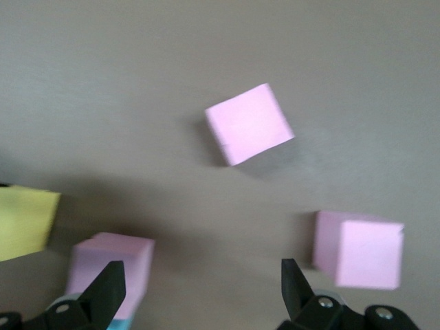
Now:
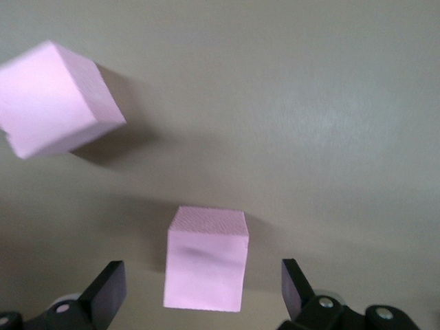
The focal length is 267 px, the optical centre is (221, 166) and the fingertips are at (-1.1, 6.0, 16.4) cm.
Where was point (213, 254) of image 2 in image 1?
[376, 240]
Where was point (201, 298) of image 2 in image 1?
[367, 278]
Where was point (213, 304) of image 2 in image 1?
[375, 283]
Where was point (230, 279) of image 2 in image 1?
[388, 261]
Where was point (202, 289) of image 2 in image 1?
[367, 269]
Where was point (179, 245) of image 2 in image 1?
[351, 233]
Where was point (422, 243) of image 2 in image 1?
out of view
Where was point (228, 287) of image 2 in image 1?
[387, 268]
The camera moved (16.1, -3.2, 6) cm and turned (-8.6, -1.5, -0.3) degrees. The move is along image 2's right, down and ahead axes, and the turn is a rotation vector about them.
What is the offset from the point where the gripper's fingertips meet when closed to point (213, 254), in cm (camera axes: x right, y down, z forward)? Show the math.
In image 1: (376, 240)
Lens distortion: small
With the camera's turn undone = (376, 240) rotated by (8.6, 1.5, 0.3) degrees = (380, 200)
Shift in x = 380 − 213 = 167 px
Pixels from centre = 380 − 221 = 159 px
Depth = (focal length × move right − pixels from centre × move ahead) / shift = (267 × 16.1 − 159 × 6) / 167 = (4298.7 − 954) / 167 = 3344.7 / 167 = 20.0 cm
Right of the camera = (x − centre x) × depth / focal length = (213 − 221) × 20.0 / 267 = -0.6 cm
Down from the camera = (y − centre y) × depth / focal length = (254 − 166) × 20.0 / 267 = 6.6 cm
Offset = (right, down, depth) − fingertips = (-0.6, 6.6, 20.0) − (-1.1, 6.0, 16.4) = (0.5, 0.6, 3.6) cm
Between the fingers? no
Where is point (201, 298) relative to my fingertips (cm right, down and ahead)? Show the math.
In image 1: (367, 278)
Lens distortion: small
With the camera's turn undone = (367, 278) rotated by (8.6, 1.5, 0.3) degrees = (368, 235)
Shift in x = 368 − 201 = 167 px
Pixels from centre = 368 − 221 = 147 px
Depth = (focal length × move right − pixels from centre × move ahead) / shift = (267 × 16.1 − 147 × 6) / 167 = (4298.7 − 882) / 167 = 3416.7 / 167 = 20.5 cm
Right of the camera ≈ -1.5 cm
Down from the camera ≈ 10.3 cm
Offset = (right, down, depth) − fingertips = (-1.5, 10.3, 20.5) − (-1.1, 6.0, 16.4) = (-0.4, 4.3, 4.1) cm
Between the fingers? no
